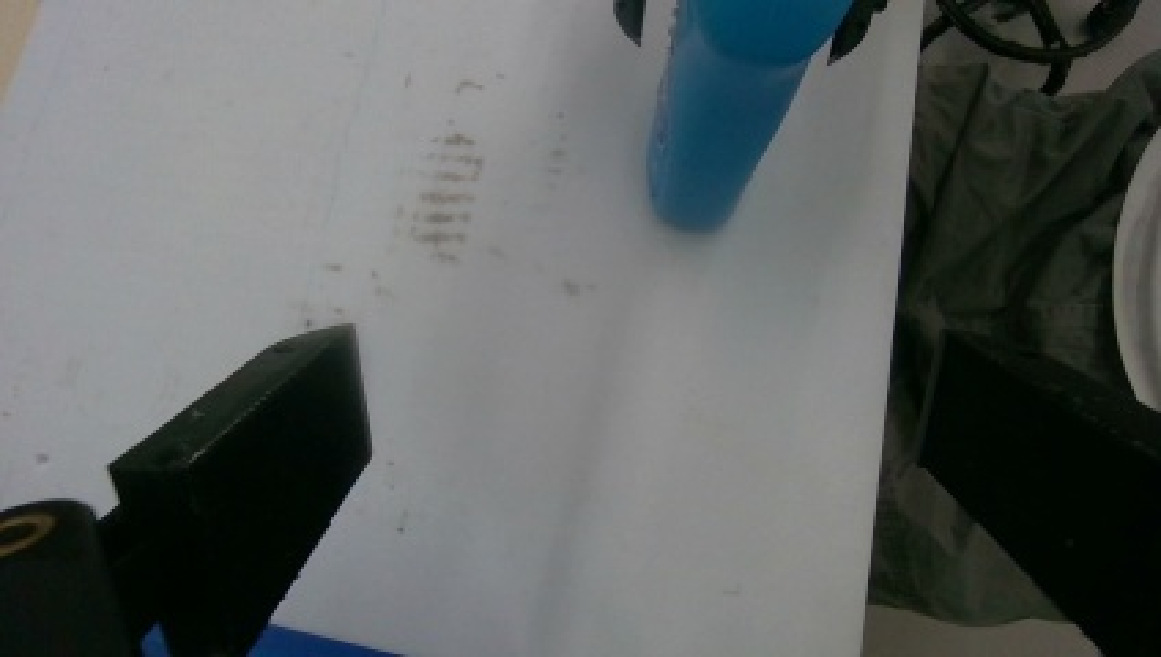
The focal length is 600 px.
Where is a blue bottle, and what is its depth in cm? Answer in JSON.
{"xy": [748, 42], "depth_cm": 16.9}
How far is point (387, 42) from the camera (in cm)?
33.5
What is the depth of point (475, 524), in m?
0.284
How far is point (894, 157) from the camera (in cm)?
31.2
